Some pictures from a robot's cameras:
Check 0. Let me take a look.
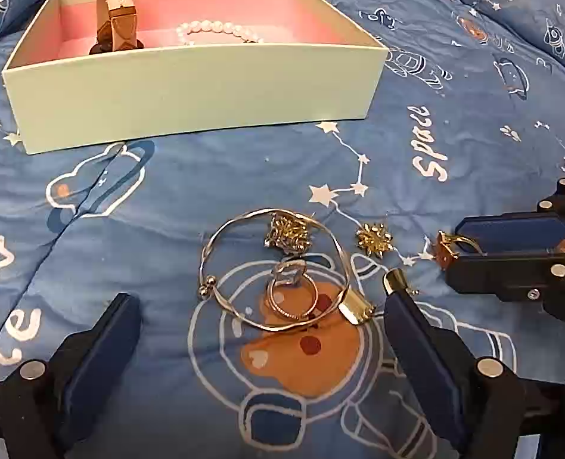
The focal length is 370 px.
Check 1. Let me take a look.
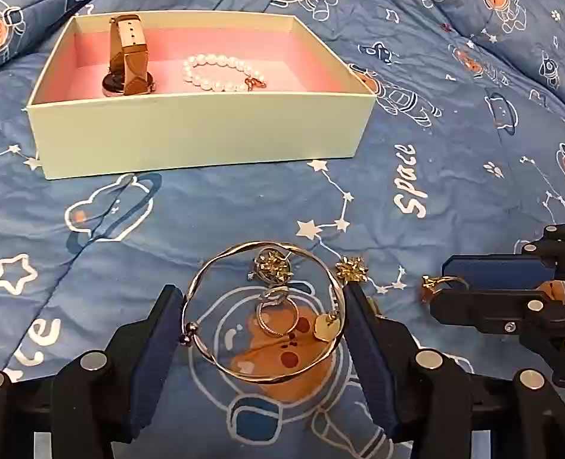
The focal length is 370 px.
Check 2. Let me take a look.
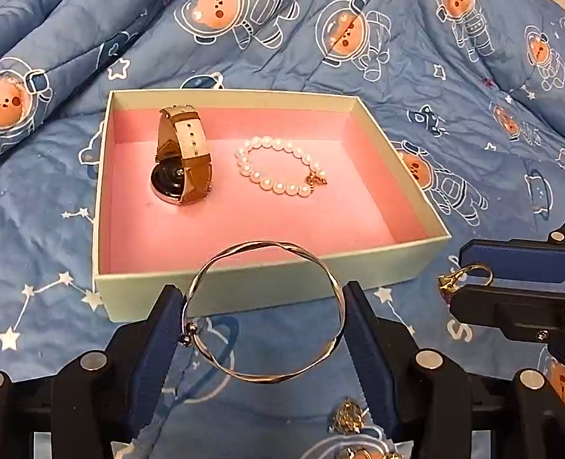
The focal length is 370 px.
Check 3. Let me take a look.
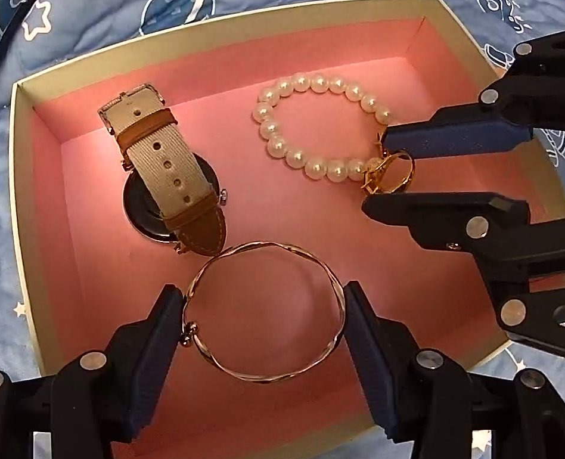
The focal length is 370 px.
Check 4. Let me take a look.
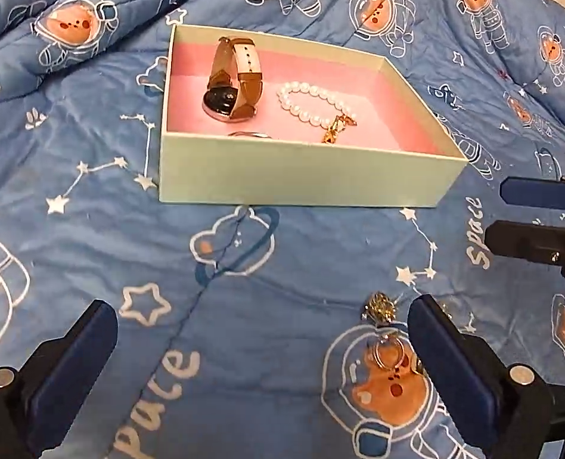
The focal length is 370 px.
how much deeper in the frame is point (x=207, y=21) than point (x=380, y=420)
0.154 m
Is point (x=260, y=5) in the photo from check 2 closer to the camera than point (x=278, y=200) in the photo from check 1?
nope
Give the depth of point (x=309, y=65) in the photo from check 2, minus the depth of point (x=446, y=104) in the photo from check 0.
0.091 m
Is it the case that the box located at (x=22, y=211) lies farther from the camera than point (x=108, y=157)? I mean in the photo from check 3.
nope
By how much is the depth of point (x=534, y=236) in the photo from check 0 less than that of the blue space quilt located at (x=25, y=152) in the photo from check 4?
0.031 m
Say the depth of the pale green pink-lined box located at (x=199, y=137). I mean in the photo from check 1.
0.189 m
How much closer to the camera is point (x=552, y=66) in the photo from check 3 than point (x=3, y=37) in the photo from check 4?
0.085 m
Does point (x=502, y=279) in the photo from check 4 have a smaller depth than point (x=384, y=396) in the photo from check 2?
nope
